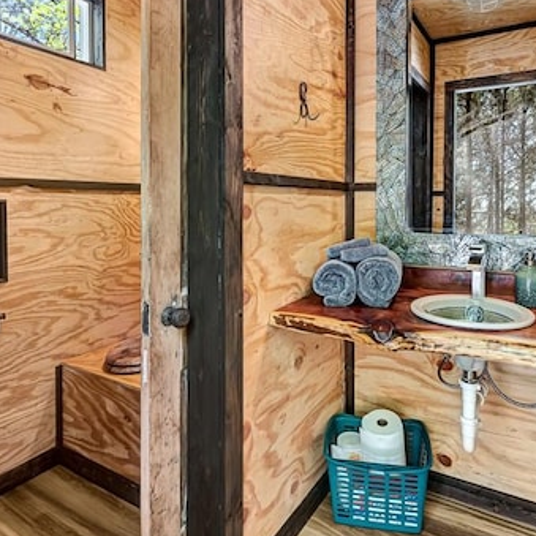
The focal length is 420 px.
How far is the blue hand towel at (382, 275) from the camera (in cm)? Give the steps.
Opposite edges: (388, 249), (388, 307)
True size ≈ 19.1 cm
Apparent size = 307 - 249 = 58 px
Distance from the camera = focal length · true size / apparent size = 420 · 19.1 / 58 = 138.3 cm
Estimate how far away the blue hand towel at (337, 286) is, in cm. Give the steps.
Opposite edges: (334, 259), (334, 307)
True size ≈ 16.0 cm
Apparent size = 307 - 259 = 48 px
Distance from the camera = focal length · true size / apparent size = 420 · 16.0 / 48 = 140.0 cm
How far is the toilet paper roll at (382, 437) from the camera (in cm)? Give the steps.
Opposite edges: (382, 408), (382, 464)
True size ≈ 20.4 cm
Apparent size = 464 - 408 = 56 px
Distance from the camera = focal length · true size / apparent size = 420 · 20.4 / 56 = 153.0 cm
